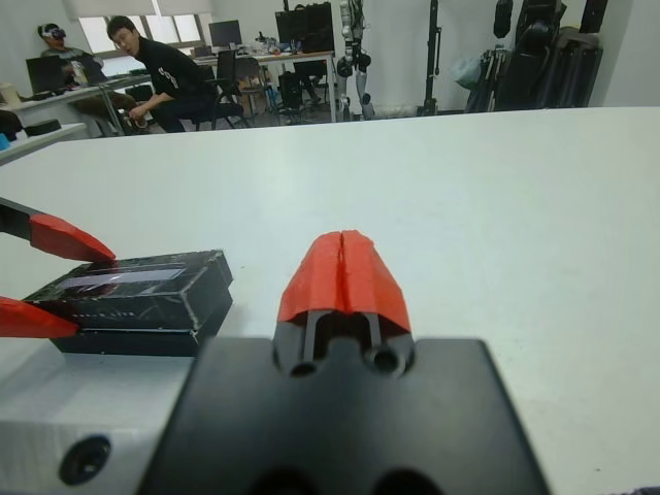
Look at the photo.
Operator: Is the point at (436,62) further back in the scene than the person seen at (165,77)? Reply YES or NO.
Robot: YES
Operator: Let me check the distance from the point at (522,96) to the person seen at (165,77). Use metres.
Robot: Best guess: 2.351 metres.
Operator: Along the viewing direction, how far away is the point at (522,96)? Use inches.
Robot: I'd say 65.2 inches.
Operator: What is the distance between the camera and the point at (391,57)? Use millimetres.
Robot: That's 2822 millimetres.
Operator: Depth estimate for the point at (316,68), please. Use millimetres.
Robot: The depth is 3238 millimetres.
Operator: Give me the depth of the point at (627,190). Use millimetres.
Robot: I'd say 284 millimetres.
